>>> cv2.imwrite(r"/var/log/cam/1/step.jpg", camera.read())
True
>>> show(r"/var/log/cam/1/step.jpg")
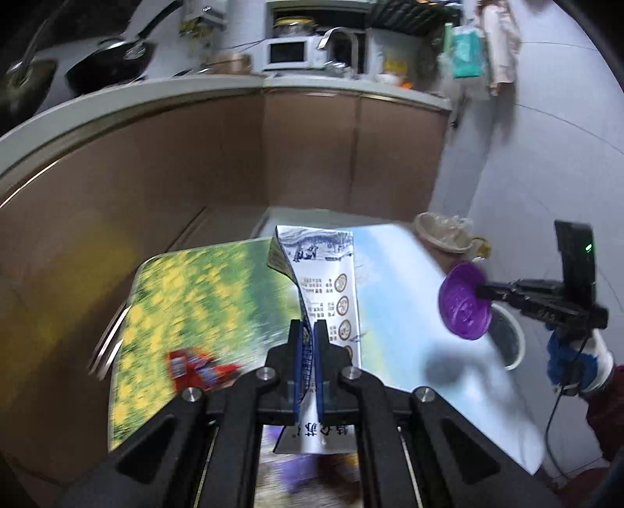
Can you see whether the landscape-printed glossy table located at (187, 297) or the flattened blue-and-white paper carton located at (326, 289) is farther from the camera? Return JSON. {"result": "landscape-printed glossy table"}
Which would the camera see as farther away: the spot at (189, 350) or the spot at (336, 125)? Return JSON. {"result": "spot at (336, 125)"}
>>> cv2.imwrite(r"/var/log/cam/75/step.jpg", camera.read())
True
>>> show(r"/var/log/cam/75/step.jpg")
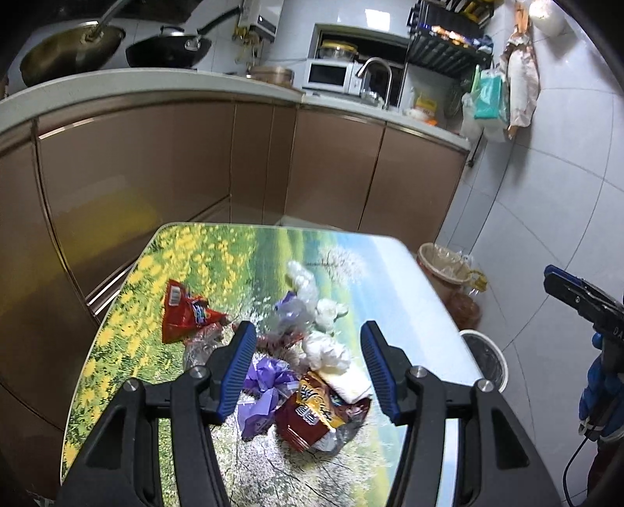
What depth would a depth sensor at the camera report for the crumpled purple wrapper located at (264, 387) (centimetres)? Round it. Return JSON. {"result_cm": 21}
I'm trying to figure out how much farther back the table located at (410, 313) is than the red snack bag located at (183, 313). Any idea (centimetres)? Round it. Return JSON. {"result_cm": 11}
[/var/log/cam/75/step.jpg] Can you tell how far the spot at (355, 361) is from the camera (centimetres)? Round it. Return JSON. {"result_cm": 29}
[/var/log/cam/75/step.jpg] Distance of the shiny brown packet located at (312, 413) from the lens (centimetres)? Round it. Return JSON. {"result_cm": 17}
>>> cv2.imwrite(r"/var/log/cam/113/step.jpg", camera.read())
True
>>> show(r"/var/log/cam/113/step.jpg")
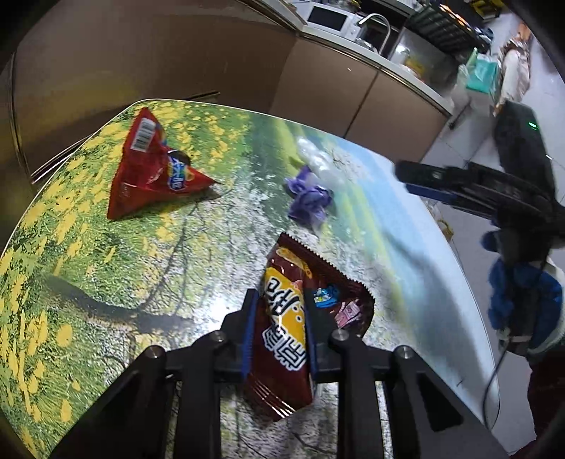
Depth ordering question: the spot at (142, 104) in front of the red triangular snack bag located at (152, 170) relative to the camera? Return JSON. {"result": false}
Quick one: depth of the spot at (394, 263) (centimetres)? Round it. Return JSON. {"result_cm": 21}
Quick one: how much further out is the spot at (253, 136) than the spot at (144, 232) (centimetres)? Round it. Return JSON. {"result_cm": 15}
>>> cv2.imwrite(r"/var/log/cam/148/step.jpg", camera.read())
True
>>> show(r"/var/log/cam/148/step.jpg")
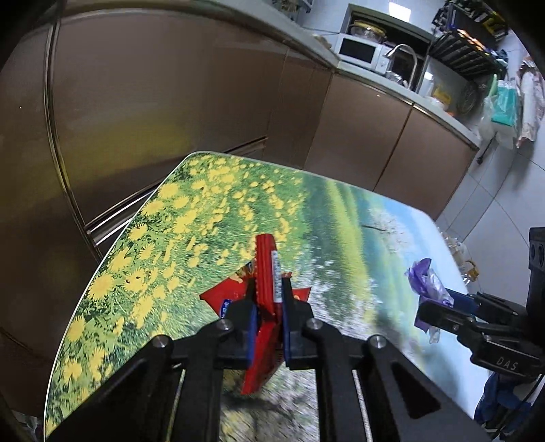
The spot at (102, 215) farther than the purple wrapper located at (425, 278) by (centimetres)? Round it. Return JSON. {"result_cm": 10}
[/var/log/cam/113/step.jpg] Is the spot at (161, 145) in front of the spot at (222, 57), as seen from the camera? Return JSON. {"result": true}
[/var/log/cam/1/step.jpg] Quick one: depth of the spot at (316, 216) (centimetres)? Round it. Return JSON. {"result_cm": 133}
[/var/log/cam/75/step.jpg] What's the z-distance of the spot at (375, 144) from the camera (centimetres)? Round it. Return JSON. {"result_cm": 105}
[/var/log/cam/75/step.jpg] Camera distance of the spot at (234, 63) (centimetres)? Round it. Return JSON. {"result_cm": 110}
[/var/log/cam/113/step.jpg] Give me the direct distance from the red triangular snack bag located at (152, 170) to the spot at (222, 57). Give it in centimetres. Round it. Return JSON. {"result_cm": 54}
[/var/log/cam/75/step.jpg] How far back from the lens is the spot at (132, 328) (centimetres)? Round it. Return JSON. {"result_cm": 26}
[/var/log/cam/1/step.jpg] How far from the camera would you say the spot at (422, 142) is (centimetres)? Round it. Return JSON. {"result_cm": 96}
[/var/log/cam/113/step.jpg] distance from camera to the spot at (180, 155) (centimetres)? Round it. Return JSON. {"result_cm": 15}
